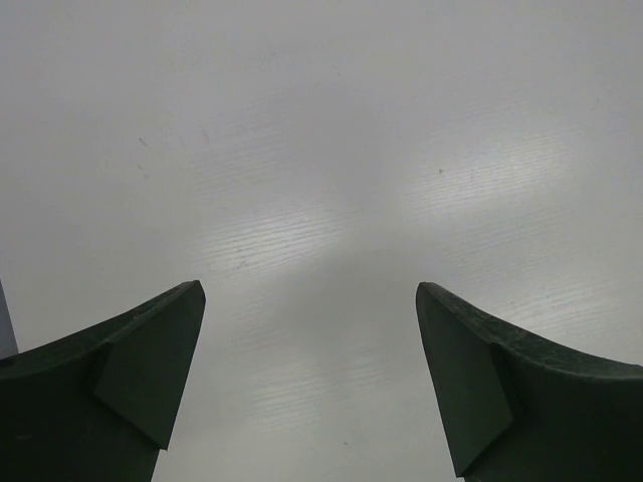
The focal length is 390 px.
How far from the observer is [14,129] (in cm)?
33.6

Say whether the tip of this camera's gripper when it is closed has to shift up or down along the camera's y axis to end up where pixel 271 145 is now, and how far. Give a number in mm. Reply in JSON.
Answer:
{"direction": "up", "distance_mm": 104}

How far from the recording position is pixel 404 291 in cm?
33.9

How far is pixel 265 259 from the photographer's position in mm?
338

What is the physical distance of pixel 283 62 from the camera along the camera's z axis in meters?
0.340

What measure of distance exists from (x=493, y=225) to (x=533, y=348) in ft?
0.922

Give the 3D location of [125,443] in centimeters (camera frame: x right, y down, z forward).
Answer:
(-4.7, 4.6, 9.2)

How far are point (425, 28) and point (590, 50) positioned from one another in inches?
5.79

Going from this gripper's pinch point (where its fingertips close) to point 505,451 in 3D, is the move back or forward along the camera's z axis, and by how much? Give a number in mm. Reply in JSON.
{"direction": "back", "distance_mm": 71}

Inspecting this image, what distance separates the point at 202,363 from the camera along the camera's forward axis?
13.23 inches

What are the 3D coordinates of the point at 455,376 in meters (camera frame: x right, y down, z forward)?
(0.036, 0.036, 0.108)

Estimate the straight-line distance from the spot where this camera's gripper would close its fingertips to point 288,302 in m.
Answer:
0.192

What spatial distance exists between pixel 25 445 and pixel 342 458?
31.9cm

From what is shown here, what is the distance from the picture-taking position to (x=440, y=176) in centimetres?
34.0

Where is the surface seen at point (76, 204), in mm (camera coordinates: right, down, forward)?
(-214, -37, 336)

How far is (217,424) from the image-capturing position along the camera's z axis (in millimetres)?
336

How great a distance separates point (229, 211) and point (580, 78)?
0.329 meters

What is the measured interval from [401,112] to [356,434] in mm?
281

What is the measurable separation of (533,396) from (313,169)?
29.0cm

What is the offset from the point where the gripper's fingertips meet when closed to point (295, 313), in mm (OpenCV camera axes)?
(-19, 41, 188)

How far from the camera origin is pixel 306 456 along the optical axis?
33.7 centimetres

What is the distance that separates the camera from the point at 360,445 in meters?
0.338
